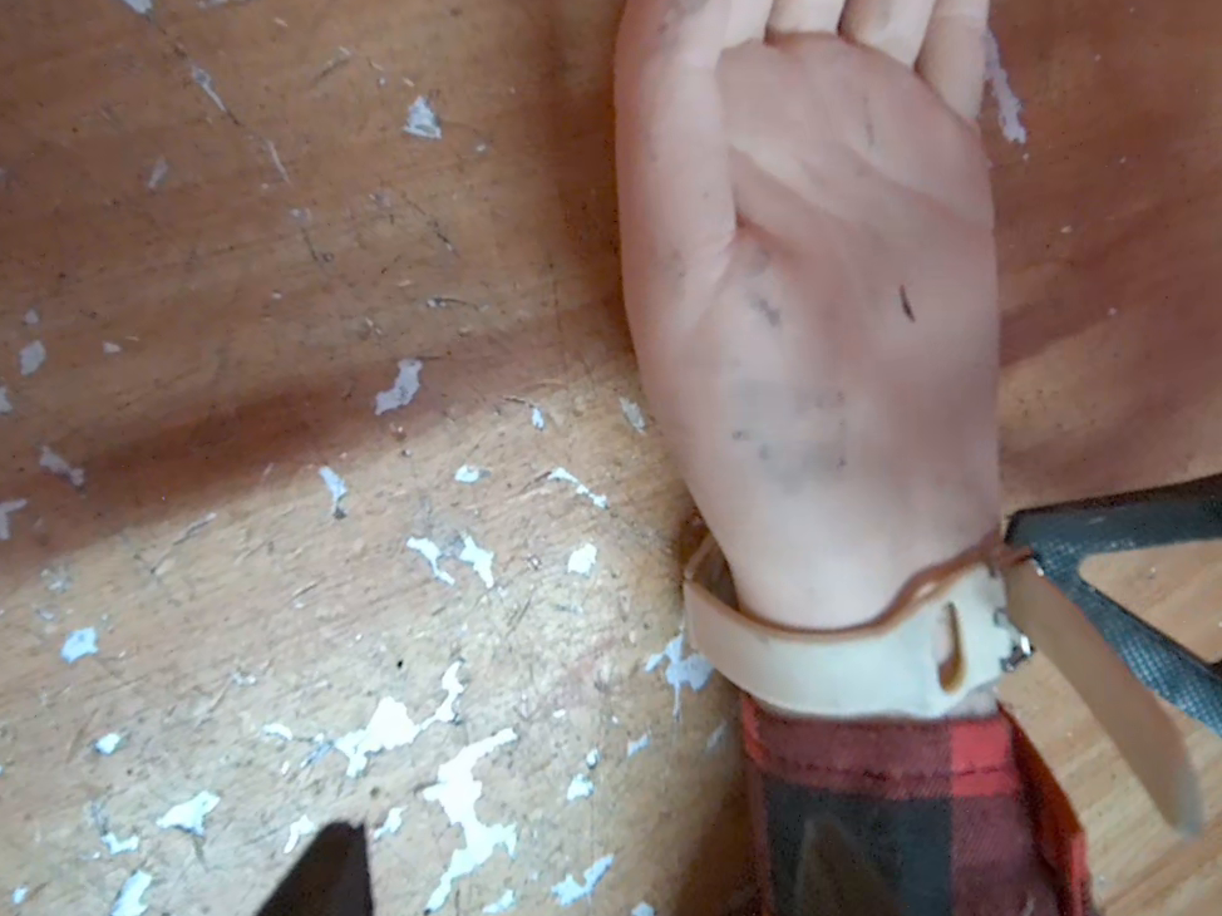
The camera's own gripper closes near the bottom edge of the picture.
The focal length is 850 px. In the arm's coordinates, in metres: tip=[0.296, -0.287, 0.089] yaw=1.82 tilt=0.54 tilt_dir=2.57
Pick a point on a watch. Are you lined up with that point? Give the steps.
Watch: pixel (832, 670)
Where the gripper would land: (424, 631)
Offset right in the image ≈ 0.070 m
Offset up in the image ≈ -0.006 m
Image right, in the arm's axes = (cos(yaw), sin(yaw)) = (cos(1.82), sin(1.82)) = (-0.247, 0.969)
Image up, in the arm's axes = (-sin(yaw), cos(yaw)) = (-0.969, -0.247)
Move = offset right × image right + offset up × image up = 0.070 × (-0.247, 0.969) + (-0.006) × (-0.969, -0.247) = (-0.011, 0.069) m
Goal = tip + move = (0.296, -0.287) + (-0.011, 0.069) = (0.285, -0.218) m
Length of the move = √((-0.011)² + 0.069²) = 0.070 m
Lined up (within 0.02 m)? 0.070 ≥ 0.02, so no
